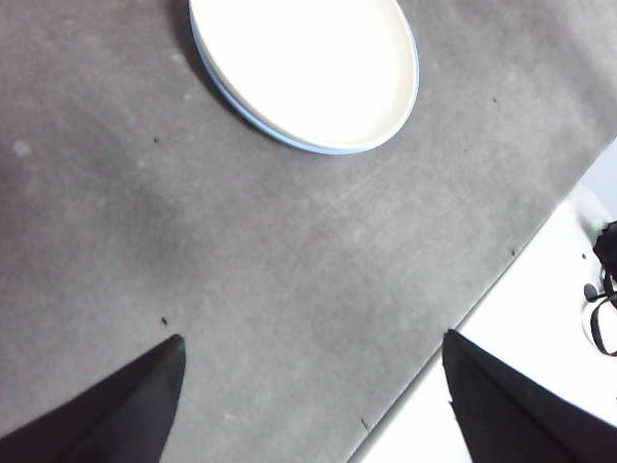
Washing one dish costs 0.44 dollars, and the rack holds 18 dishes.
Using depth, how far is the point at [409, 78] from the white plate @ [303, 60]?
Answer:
approx. 9.6 centimeters
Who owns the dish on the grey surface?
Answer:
I can't tell from the photo who owns it.
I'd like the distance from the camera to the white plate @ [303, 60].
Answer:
approx. 39.1 centimeters
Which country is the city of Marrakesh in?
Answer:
Morocco
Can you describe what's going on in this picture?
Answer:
A pale dish with a blue side sits on a mottled grey surface, partly cut off by the top of the photo. Two dark gripper fingers reach in from the bottom corners. At the right, past the edge of the grey surface, there is a bright white area with some black items that look like a strap or cable.
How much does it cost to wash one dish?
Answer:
Washing one dish costs 0.44 dollars.
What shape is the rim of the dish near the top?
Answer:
Its rim looks rounded, like an oval from this angle.
